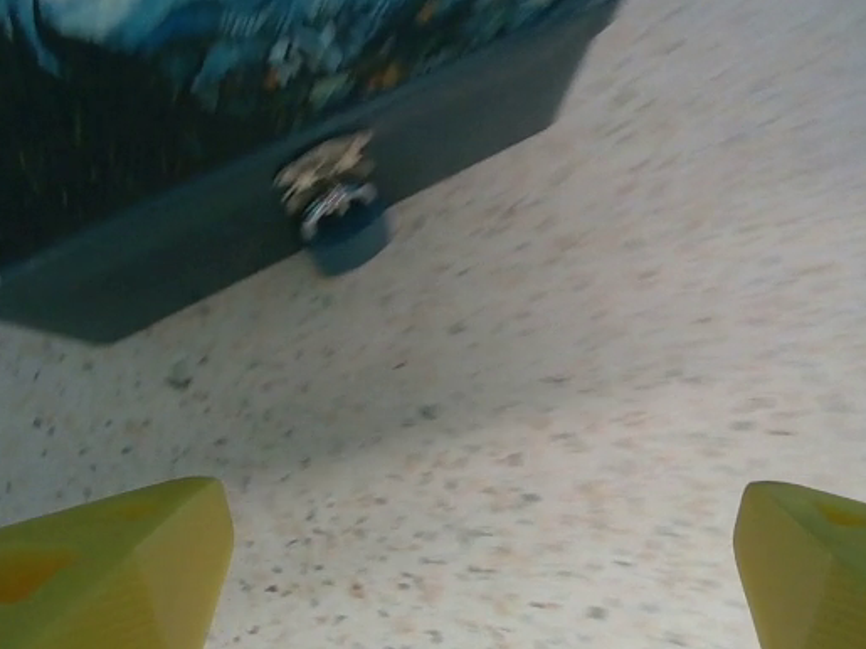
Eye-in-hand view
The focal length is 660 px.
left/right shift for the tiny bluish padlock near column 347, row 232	Left: 3.6 cm.
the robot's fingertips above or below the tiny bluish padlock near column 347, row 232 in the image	Below.
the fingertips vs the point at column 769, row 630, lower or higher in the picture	Higher.
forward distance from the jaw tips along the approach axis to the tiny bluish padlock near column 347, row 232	9.2 cm.
